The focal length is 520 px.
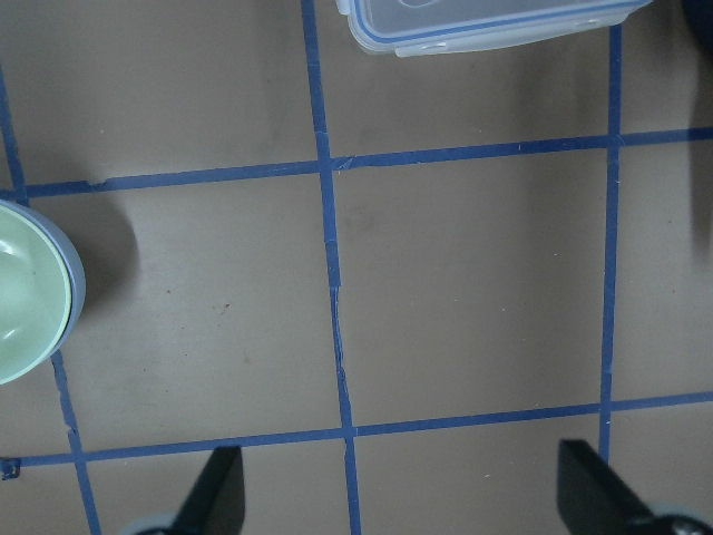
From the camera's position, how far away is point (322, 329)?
0.45 metres

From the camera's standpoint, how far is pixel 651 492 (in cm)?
50.4

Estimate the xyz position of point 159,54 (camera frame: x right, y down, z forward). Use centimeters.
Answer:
(-15.3, -16.4, 39.8)

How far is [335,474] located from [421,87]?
352 millimetres

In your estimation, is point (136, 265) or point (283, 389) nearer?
point (136, 265)

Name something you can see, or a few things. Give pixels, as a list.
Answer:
- clear rectangular plastic container (489, 22)

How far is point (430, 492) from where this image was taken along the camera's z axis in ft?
1.62

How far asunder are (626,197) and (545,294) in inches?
4.13

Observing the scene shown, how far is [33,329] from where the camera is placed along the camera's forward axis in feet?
1.38

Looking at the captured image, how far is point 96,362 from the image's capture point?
17.89 inches

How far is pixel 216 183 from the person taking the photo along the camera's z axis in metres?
0.42

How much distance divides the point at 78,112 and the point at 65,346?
0.20 metres

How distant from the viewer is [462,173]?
425 millimetres

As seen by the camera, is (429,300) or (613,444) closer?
(429,300)

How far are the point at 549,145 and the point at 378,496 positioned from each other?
0.35 m

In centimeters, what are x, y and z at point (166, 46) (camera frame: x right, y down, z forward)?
(-14.8, -17.0, 39.7)

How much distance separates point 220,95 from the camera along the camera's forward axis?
40.7 cm
